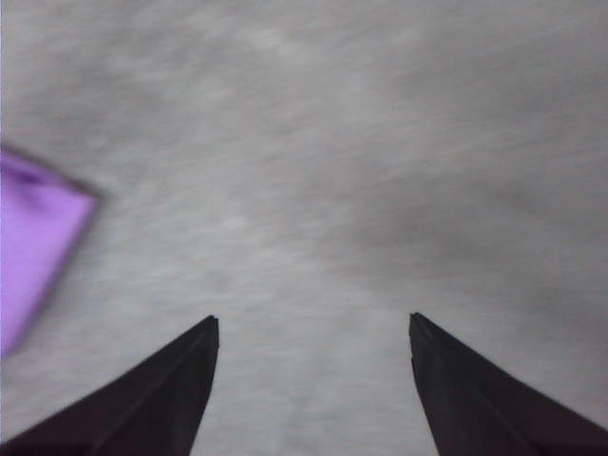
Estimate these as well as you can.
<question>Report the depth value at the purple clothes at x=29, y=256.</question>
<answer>around 0.287 m</answer>
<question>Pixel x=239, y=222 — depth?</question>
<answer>around 0.270 m</answer>
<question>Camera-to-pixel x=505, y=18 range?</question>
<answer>around 0.250 m</answer>
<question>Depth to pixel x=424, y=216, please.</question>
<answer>around 0.245 m</answer>
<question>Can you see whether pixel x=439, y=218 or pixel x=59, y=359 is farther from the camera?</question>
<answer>pixel x=59, y=359</answer>
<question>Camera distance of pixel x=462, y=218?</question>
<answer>around 0.240 m</answer>
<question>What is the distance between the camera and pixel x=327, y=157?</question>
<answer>around 0.264 m</answer>
